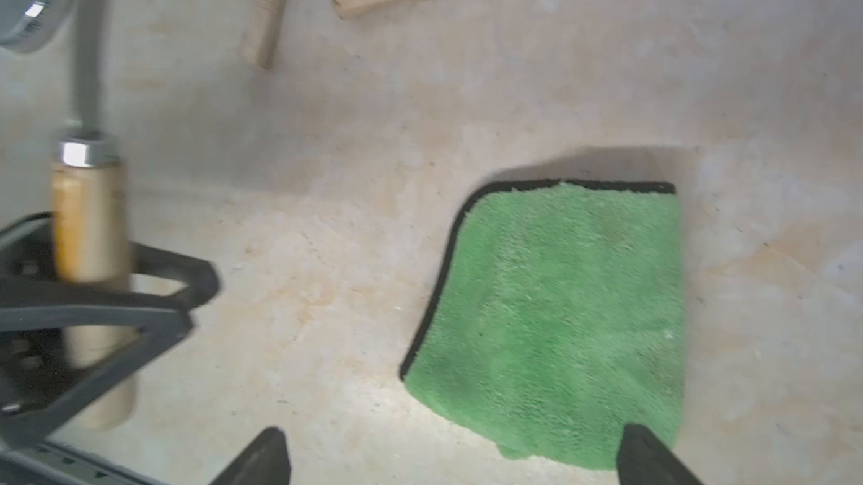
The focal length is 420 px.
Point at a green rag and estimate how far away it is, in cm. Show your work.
Pixel: (544, 358)
Endpoints: (423, 319), (684, 328)
Apparent size = √((684 - 423)² + (328 - 319)²) = 261 px
Real size ≈ 15.1 cm
Distance = focal length · real size / apparent size = 420 · 15.1 / 261 = 24.3 cm
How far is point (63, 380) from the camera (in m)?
0.166
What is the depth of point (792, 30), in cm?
23.8
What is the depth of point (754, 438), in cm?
23.8
